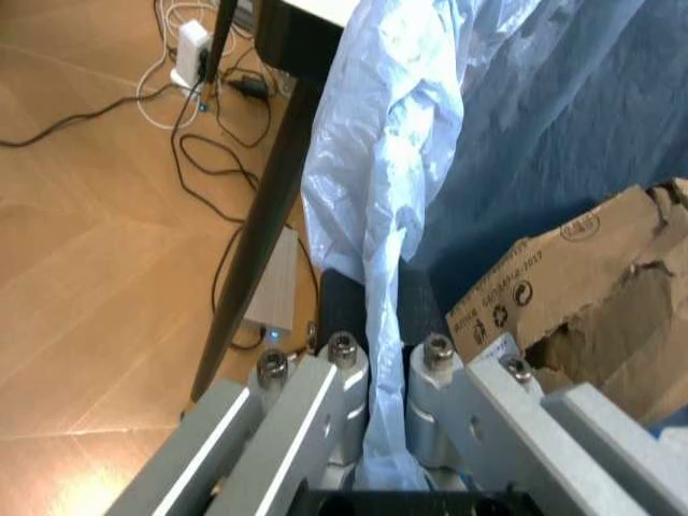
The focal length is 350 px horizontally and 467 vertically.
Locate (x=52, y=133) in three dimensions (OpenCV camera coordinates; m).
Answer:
(-0.768, -0.249, 0.906)

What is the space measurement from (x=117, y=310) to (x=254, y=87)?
2.529 ft

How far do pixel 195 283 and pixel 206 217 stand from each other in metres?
0.17

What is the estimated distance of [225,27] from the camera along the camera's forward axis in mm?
964

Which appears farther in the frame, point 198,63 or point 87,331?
point 198,63

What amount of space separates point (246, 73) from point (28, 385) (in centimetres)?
99.6

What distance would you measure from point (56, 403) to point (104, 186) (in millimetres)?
428

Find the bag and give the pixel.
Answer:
[409,161]

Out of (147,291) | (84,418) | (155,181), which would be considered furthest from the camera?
(155,181)

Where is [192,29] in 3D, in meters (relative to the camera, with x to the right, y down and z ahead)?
(-0.463, -0.533, 1.064)

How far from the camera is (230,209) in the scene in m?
1.05

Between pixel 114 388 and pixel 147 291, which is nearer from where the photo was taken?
pixel 114 388

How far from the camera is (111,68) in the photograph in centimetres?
107.0

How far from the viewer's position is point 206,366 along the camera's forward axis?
627 mm

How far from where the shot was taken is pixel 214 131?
1.15 m

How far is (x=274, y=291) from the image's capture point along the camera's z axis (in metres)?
0.95

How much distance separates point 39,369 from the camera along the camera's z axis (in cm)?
70.1

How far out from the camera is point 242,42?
138.5cm
